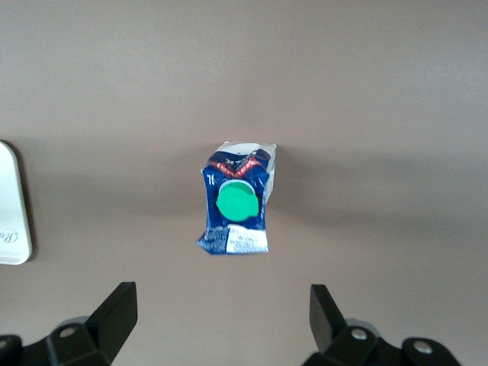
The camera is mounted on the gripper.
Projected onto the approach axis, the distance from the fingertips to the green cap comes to 8 cm.
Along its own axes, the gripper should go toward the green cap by 1 cm to the right and 3 cm up.
